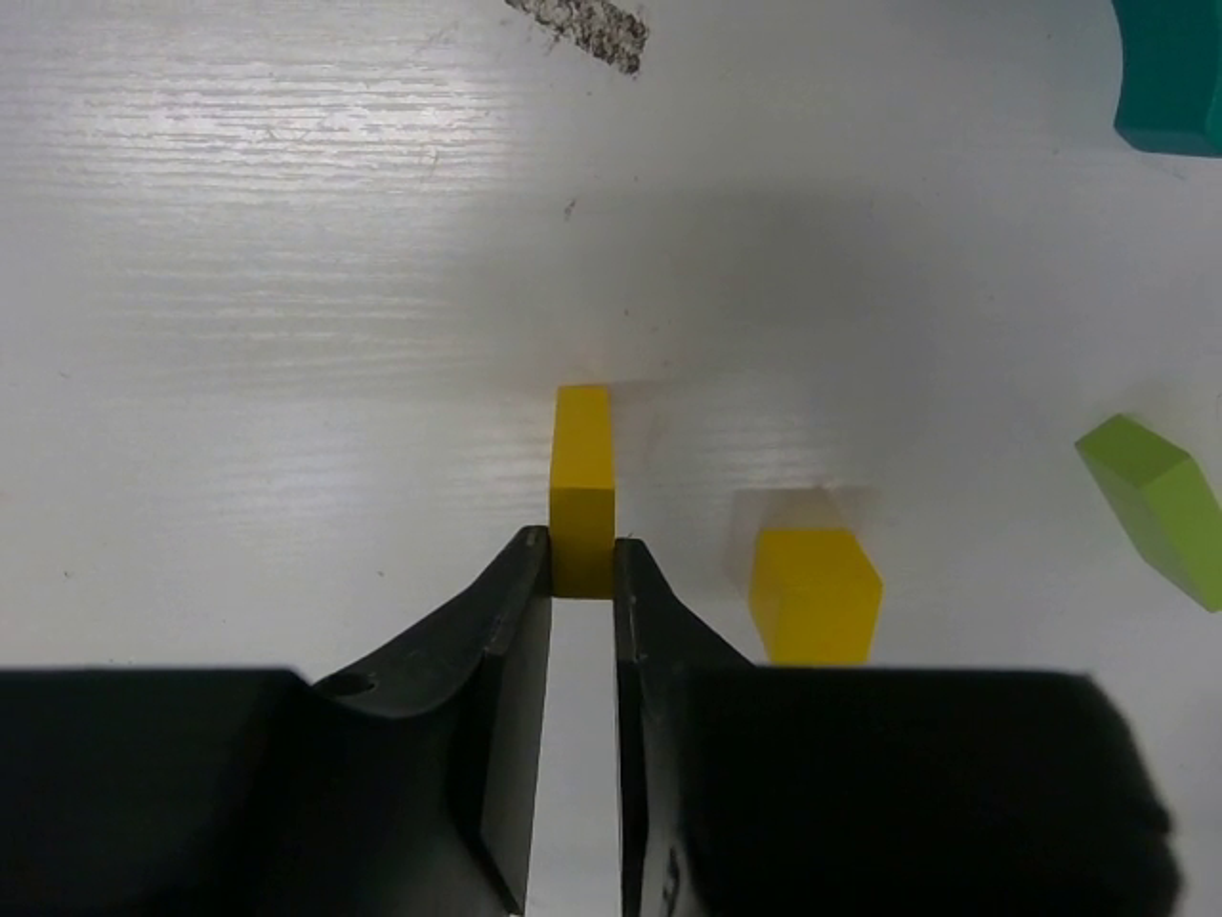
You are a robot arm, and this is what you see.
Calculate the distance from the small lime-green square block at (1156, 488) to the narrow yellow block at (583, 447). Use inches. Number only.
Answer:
5.3
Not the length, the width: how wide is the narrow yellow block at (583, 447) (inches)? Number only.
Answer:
0.4
